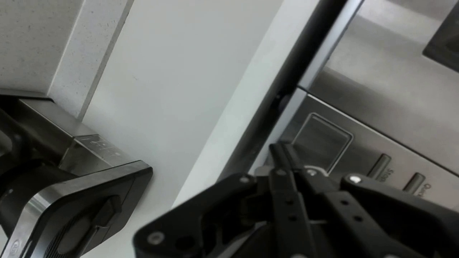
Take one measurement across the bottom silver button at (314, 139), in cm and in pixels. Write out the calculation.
Physical size ≈ 3.1 cm
Endpoints: (299, 130), (340, 157)
Apparent size = √((340 - 299)² + (157 - 130)²) = 49 px
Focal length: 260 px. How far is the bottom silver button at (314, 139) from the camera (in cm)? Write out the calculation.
Distance from the camera = focal length × physical size / apparent size = 260 × 3.1 / 49 = 16.4 cm
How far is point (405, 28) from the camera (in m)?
0.155
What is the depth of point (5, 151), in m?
0.434
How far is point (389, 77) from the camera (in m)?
0.160
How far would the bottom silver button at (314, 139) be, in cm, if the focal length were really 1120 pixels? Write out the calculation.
Distance from the camera = focal length × physical size / apparent size = 1120 × 3.1 / 49 = 70.9 cm
